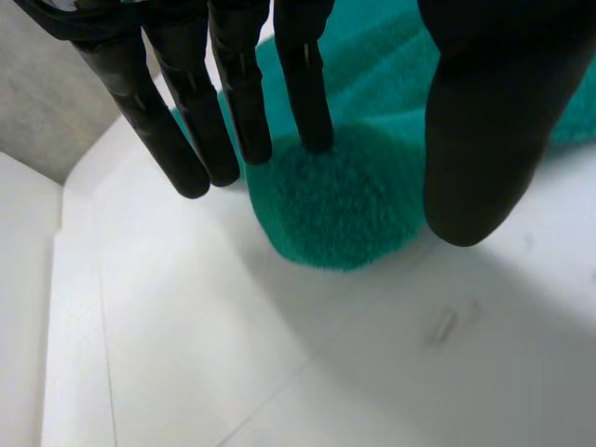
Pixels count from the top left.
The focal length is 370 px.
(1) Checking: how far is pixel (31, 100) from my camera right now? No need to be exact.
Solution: 20 inches
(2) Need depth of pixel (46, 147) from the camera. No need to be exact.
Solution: 21 inches
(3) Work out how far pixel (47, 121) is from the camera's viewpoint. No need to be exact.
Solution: 21 inches
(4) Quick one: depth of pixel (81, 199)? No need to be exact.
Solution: 19 inches
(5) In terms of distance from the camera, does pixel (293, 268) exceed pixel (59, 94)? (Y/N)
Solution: N
